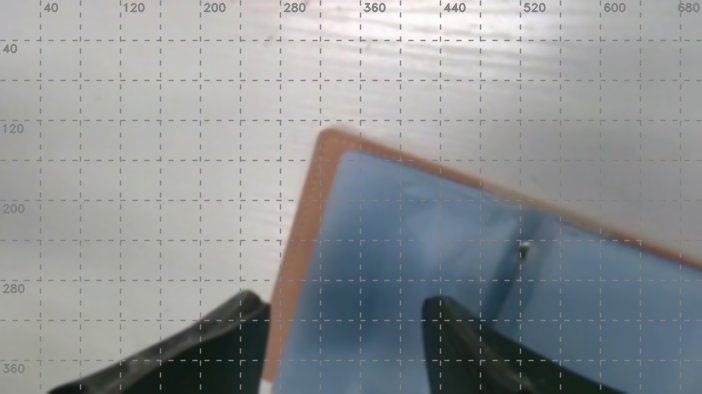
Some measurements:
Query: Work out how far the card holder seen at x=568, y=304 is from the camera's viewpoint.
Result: 16 cm.
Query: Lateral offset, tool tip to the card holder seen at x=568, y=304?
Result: 7 cm right.
